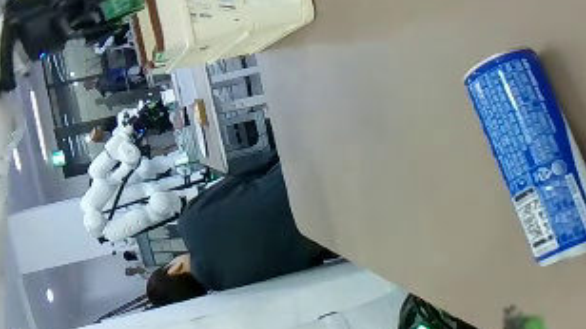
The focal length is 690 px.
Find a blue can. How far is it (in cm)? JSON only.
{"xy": [558, 202], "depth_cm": 39.2}
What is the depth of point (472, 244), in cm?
60.2
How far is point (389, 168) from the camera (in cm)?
75.4
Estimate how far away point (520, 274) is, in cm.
53.6
